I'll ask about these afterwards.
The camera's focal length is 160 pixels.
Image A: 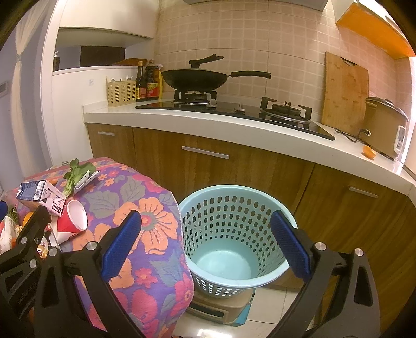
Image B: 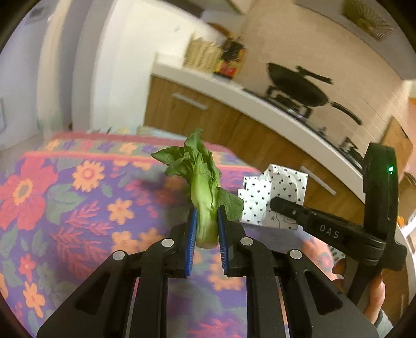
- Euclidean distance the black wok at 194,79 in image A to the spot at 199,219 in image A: 52.3cm.
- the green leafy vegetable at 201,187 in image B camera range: 13.0cm.
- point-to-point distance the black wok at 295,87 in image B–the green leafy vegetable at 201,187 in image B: 59.5cm.
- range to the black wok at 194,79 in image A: 57.7cm.
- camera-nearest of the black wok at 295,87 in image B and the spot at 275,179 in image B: The spot at 275,179 in image B.
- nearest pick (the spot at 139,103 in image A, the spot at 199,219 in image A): The spot at 199,219 in image A.
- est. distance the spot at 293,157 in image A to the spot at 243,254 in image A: 34.2cm.
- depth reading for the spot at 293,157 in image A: 36.0cm.
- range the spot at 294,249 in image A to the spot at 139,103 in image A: 94.2cm.
